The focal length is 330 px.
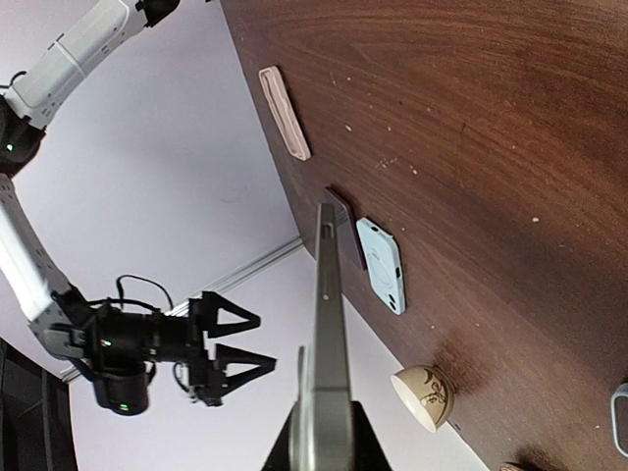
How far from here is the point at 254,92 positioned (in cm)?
59.3

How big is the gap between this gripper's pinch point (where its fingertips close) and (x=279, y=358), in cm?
73.1

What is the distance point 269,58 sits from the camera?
42.5 centimetres

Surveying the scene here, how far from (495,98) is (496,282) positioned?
0.497 feet

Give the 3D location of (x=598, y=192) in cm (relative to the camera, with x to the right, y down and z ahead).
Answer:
(14.1, -2.7, 12.8)

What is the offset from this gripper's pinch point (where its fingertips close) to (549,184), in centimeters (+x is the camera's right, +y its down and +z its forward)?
(12.8, -8.7, 6.3)

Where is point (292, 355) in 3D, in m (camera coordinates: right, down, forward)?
(-0.074, 0.270, 0.777)

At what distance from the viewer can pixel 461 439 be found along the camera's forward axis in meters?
0.55

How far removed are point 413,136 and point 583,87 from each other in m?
0.15

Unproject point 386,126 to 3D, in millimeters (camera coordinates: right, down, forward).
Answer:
(56, -106, 278)

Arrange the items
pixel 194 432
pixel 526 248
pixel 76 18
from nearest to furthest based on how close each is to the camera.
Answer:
pixel 526 248 → pixel 76 18 → pixel 194 432

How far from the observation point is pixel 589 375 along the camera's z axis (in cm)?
18.0

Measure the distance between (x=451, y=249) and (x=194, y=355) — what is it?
0.926 ft

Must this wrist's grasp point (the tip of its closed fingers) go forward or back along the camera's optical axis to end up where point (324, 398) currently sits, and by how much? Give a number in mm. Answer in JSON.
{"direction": "back", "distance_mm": 38}

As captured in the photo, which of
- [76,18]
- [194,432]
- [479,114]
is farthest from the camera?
[194,432]

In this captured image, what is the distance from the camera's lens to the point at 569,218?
0.503 feet

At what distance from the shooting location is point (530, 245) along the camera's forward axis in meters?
0.19

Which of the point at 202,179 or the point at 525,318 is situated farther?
the point at 202,179

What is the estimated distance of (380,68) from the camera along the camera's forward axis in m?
0.24

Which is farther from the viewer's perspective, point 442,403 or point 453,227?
point 442,403

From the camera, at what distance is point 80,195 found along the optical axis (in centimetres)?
58.9

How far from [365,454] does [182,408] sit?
0.85 metres

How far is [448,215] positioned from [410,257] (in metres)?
0.12

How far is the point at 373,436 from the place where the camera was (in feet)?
0.23

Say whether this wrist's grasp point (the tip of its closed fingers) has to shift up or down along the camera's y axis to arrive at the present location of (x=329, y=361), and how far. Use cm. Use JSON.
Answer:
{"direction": "up", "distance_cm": 3.0}

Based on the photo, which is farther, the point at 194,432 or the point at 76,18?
the point at 194,432

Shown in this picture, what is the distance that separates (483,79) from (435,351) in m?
0.39
